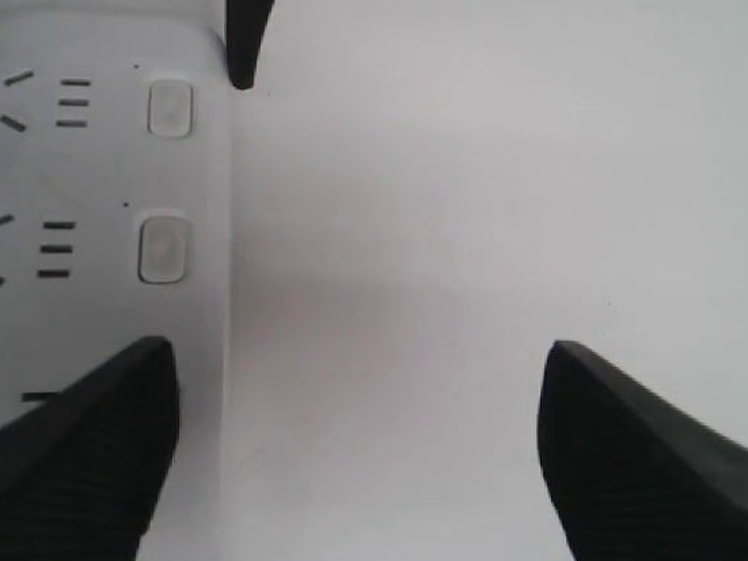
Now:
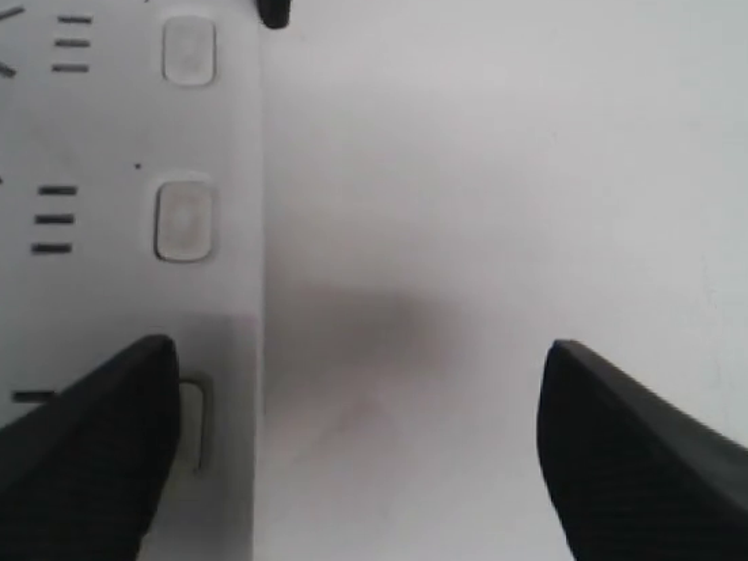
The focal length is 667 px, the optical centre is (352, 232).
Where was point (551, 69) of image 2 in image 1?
[477, 122]
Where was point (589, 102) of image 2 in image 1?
[508, 149]
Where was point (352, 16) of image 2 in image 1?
[312, 77]
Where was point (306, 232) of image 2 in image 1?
[271, 255]
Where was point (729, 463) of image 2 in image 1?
on the gripper
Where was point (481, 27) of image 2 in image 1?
[419, 87]
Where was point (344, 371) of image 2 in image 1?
[300, 369]
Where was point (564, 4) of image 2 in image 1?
[488, 69]
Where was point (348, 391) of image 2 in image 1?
[303, 385]
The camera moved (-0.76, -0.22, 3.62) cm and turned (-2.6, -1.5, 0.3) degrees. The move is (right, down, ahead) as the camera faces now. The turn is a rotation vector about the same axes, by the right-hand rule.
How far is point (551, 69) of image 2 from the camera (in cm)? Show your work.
Same point in image 1: (477, 122)
Lens distortion: small
With the camera's turn undone = (477, 122) rotated by (2.6, 1.5, -0.3) degrees = (496, 89)
Shift in x = 496 - 551 = -55 px
Pixels from centre = 496 - 352 = 144 px
Depth = (focal length × move right - pixels from centre × move ahead) / shift = (667 × (-0.76) - 144 × 3.62) / (-55) = (-506.92 - 521.28) / (-55) = -1028.2 / (-55) = 18.7 cm
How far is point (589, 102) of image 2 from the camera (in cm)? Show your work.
Same point in image 1: (508, 149)
Lens distortion: small
With the camera's turn undone = (508, 149) rotated by (2.6, 1.5, -0.3) degrees = (527, 117)
Shift in x = 527 - 589 = -62 px
Pixels from centre = 527 - 352 = 175 px
Depth = (focal length × move right - pixels from centre × move ahead) / shift = (667 × (-0.76) - 175 × 3.62) / (-62) = (-506.92 - 633.5) / (-62) = -1140.42 / (-62) = 18.4 cm
